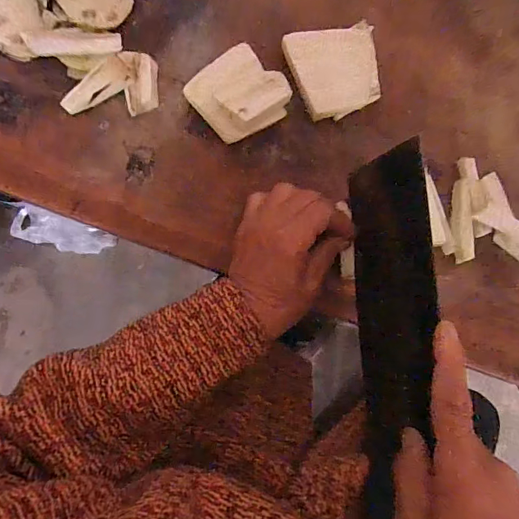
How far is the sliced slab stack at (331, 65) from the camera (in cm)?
36.6
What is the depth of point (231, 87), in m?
0.338
